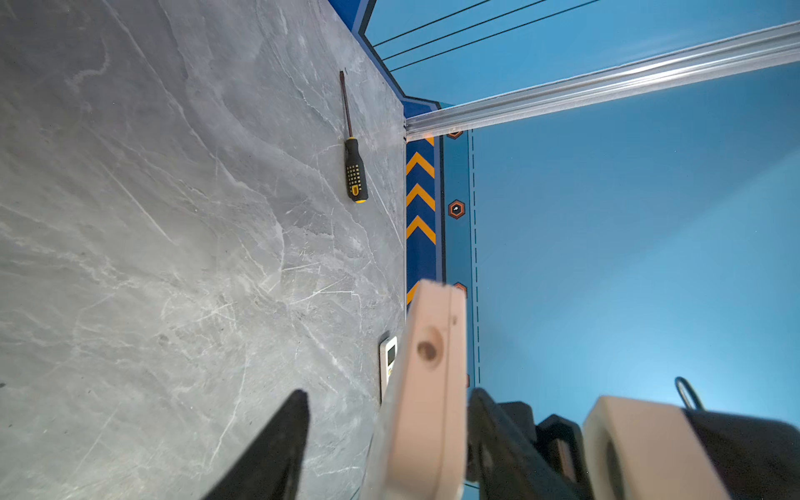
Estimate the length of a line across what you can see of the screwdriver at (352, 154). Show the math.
Actual size ≈ 19.5 cm
Edges: (340, 72), (359, 202)
Size in the image = √((359 - 340)² + (202 - 72)²) = 131 px
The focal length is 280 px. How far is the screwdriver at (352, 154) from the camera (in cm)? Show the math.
Depth = focal length × actual size / size in the image = 280 × 19.5 / 131 = 41.7 cm
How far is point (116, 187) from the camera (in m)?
0.19
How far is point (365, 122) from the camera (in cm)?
51.1
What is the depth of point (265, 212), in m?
0.30
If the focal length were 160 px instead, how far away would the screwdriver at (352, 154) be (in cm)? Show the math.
Depth = focal length × actual size / size in the image = 160 × 19.5 / 131 = 23.8 cm
